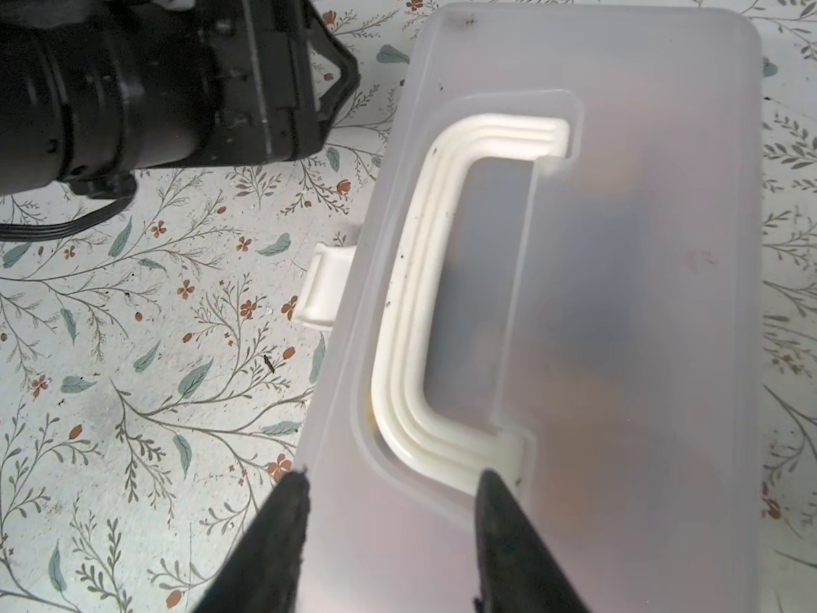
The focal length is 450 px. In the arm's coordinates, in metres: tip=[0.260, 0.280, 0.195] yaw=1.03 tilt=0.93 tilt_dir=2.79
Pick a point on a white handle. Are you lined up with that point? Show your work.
White handle: at (450, 452)
Where the gripper would land, going straight down: (429, 486)
Offset right in the image ≈ 0.008 m
Offset up in the image ≈ 0.010 m
Image right, in the arm's axes = (cos(yaw), sin(yaw)) = (cos(1.03), sin(1.03)) = (0.515, 0.857)
Image up, in the arm's axes = (-sin(yaw), cos(yaw)) = (-0.857, 0.515)
Move = offset right × image right + offset up × image up = 0.008 × (0.515, 0.857) + 0.010 × (-0.857, 0.515) = (-0.004, 0.012) m
New position = tip + move = (0.260, 0.280) + (-0.004, 0.012) = (0.256, 0.292) m
Length of the move = √((-0.004)² + 0.012²) = 0.013 m
Lined up (within 0.02 m)? 0.013 < 0.02, so yes
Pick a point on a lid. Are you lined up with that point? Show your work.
Lid: at (566, 99)
Where the gripper would land, going straight down: (429, 486)
Offset right in the image ≈ 0.063 m
Offset up in the image ≈ 0.132 m
Image right, in the arm's axes = (cos(yaw), sin(yaw)) = (cos(1.03), sin(1.03)) = (0.515, 0.857)
Image up, in the arm's axes = (-sin(yaw), cos(yaw)) = (-0.857, 0.515)
Move = offset right × image right + offset up × image up = 0.063 × (0.515, 0.857) + 0.132 × (-0.857, 0.515) = (-0.081, 0.122) m
New position = tip + move = (0.260, 0.280) + (-0.081, 0.122) = (0.179, 0.402) m
Length of the move = √((-0.081)² + 0.122²) = 0.146 m
Lined up (within 0.02 m)? 0.146 ≥ 0.02, so no
